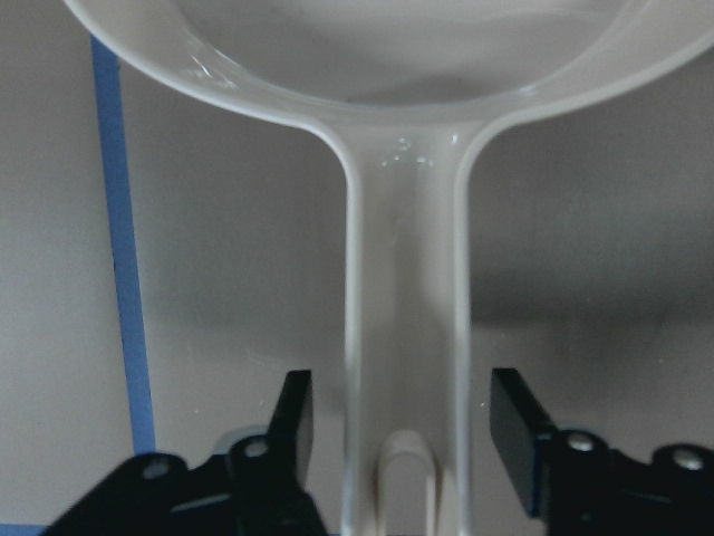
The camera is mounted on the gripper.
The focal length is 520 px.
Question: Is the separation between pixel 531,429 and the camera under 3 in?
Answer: No.

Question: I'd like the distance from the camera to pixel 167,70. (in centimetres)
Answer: 17.7

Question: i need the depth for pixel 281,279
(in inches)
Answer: 8.0

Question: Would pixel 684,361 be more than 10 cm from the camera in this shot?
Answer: Yes.

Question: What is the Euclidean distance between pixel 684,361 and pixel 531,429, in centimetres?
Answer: 11.6

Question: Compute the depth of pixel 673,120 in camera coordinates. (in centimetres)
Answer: 18.6

